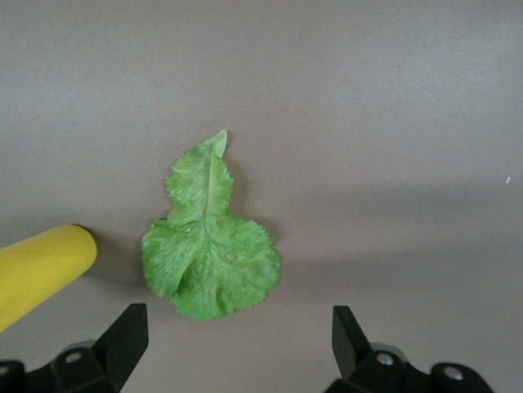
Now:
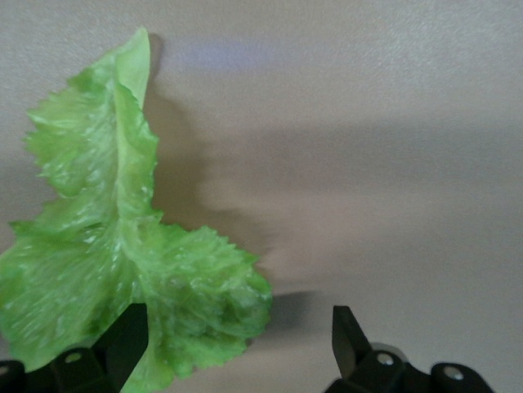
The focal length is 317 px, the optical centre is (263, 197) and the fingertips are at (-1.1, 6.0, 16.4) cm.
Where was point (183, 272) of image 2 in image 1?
[235, 247]
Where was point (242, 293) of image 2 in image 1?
[265, 262]
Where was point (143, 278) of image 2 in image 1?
[213, 252]
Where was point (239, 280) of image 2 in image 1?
[264, 254]
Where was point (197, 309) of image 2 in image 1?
[241, 269]
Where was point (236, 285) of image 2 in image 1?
[262, 257]
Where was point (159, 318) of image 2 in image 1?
[219, 275]
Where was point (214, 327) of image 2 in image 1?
[249, 281]
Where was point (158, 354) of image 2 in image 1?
[217, 298]
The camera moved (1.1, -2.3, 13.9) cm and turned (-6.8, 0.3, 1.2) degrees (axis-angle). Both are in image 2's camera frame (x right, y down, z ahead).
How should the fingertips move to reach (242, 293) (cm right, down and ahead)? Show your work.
In image 1: (265, 262)
Lens distortion: small
Corrected for the turn = (265, 262) rotated by (6.8, -0.3, -1.2) degrees = (264, 224)
Disparity in y = 224 - 293 = -69 px
Pixels from centre = 224 - 197 = 27 px
Depth = (focal length × move down - pixels from centre × move ahead) / disparity = (317 × (-2.3) - 27 × 13.9) / (-69) = (-729.1 - 375.3) / (-69) = -1104.4 / (-69) = 16.0 cm
Right of the camera = (x - centre x) × depth / focal length = (242 - 263) × 16.0 / 317 = -1.1 cm
Down from the camera = (y - centre y) × depth / focal length = (293 - 197) × 16.0 / 317 = 4.8 cm
From the fingertips = (right, down, depth) - fingertips = (-1.1, 4.8, 16.0) - (-1.1, 6.0, 16.4) = (0.0, -1.2, -0.4) cm
Between the fingers? maybe
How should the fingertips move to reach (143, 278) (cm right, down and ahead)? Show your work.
In image 1: (213, 252)
Lens distortion: small
Corrected for the turn = (213, 252) rotated by (6.8, -0.3, -1.2) degrees = (213, 215)
Disparity in x = 213 - 143 = 70 px
Pixels from centre = 213 - 263 = -50 px
Depth = (focal length × move right - pixels from centre × move ahead) / disparity = (317 × 1.1 - (-50) × 13.9) / 70 = (348.7 - (-695)) / 70 = 1043.7 / 70 = 14.9 cm
Right of the camera = (x - centre x) × depth / focal length = (143 - 263) × 14.9 / 317 = -5.6 cm
Down from the camera = (y - centre y) × depth / focal length = (278 - 197) × 14.9 / 317 = 3.8 cm
From the fingertips = (right, down, depth) - fingertips = (-5.6, 3.8, 14.9) - (-1.1, 6.0, 16.4) = (-4.5, -2.2, -1.5) cm
Between the fingers? no
